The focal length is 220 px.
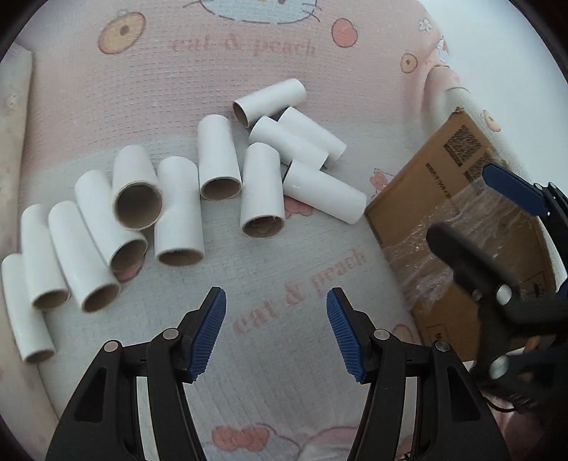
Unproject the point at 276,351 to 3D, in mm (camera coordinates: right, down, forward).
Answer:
(-5, 113, 195)

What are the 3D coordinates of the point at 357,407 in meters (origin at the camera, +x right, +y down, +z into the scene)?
(0.086, 0.193, 0.181)

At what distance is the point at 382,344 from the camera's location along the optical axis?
0.226ft

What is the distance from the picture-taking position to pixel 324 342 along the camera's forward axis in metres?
0.21

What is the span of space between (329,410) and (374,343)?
17.8 centimetres

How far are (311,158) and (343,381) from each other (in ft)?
0.89

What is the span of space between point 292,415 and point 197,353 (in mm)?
171

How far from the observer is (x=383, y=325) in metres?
0.23

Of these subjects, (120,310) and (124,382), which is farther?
(120,310)

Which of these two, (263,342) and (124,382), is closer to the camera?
(124,382)

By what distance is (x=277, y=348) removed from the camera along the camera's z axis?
0.20 meters

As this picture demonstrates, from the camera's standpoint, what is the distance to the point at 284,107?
0.28m

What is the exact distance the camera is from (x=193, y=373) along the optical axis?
63 millimetres

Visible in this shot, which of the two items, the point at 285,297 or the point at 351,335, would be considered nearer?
the point at 351,335

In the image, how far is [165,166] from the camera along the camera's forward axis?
0.20 m

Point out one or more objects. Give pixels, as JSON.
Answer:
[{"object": "brown cardboard box", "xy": [443, 219]}]

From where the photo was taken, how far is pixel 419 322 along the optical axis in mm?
234
